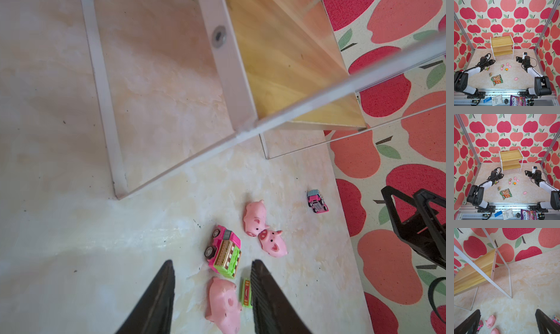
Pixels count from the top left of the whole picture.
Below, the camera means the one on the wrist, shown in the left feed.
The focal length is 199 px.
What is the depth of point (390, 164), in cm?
61.2
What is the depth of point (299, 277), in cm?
36.4
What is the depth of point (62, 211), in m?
0.156
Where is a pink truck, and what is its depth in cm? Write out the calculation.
Position in the image: (317, 201)
Edge pixels: (310, 190), (321, 212)
Size in the image = sqrt((321 - 310)**2 + (212 - 190)**2) = 25 px
Physical size ~ 5.5 cm
Distance from the camera = focal length * physical size / size in the image = 199 * 5.5 / 25 = 43.8 cm
